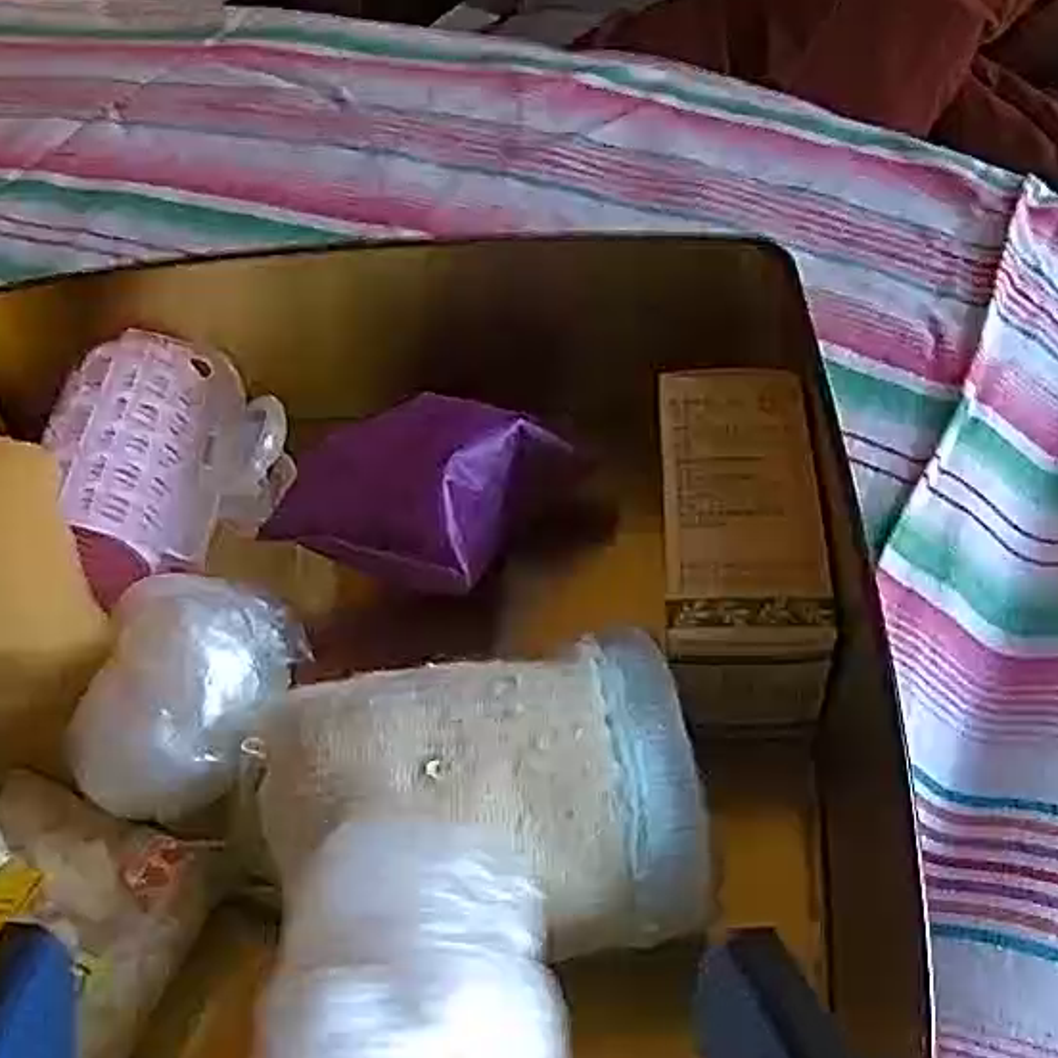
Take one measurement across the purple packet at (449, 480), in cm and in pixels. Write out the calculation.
Actual span ≈ 4.4 cm
Edge pixels: (398, 594), (485, 402)
Apparent span = √((485 - 398)² + (594 - 402)²) = 211 px
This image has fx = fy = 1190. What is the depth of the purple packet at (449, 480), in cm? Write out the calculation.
Depth = focal length · actual span / apparent span = 1190 · 4.4 / 211 = 24.8 cm
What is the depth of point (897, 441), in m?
0.264
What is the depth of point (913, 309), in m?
0.293
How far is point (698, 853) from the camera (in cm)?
17.4
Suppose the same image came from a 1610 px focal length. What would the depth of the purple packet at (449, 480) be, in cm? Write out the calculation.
Depth = focal length · actual span / apparent span = 1610 · 4.4 / 211 = 33.6 cm
